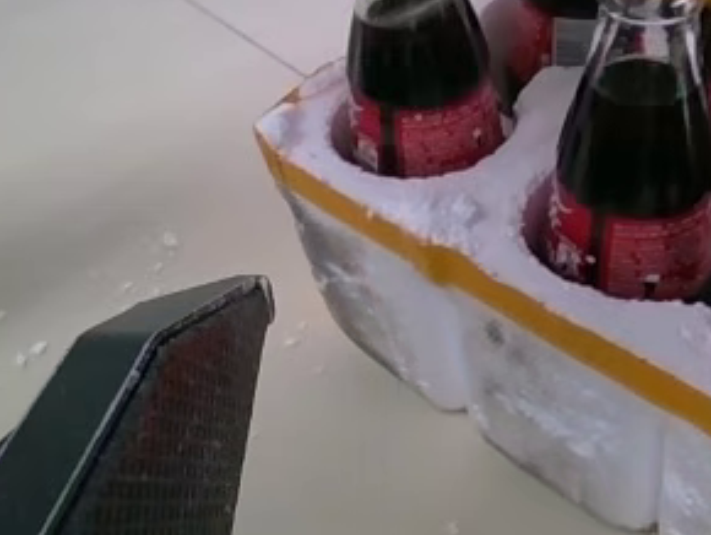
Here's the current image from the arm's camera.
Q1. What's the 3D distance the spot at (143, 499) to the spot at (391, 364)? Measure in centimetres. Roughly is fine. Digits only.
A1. 30

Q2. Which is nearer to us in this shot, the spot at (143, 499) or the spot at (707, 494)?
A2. spot at (143, 499)

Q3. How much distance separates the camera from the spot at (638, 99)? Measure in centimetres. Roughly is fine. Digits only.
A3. 24

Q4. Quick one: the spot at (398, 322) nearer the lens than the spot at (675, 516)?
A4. No

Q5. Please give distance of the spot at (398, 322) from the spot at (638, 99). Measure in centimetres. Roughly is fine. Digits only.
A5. 13

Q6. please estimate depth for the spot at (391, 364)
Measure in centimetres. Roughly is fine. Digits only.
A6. 37

